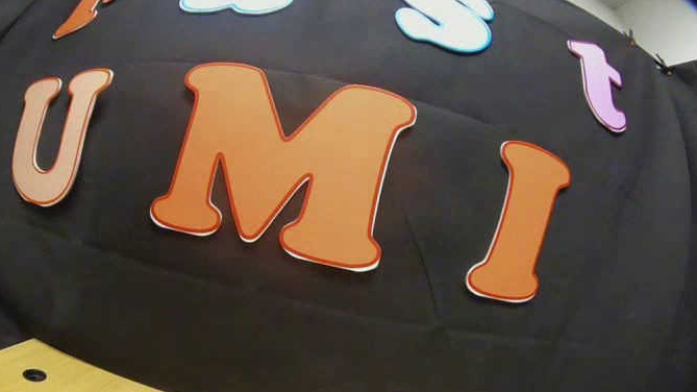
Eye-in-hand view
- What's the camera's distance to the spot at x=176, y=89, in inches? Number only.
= 18.3
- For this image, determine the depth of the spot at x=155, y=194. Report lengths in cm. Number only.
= 44.4
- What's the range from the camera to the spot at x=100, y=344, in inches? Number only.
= 17.0
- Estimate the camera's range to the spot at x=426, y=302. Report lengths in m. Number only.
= 0.479
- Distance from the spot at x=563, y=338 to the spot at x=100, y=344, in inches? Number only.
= 35.5
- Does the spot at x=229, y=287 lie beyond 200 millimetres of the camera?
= Yep.
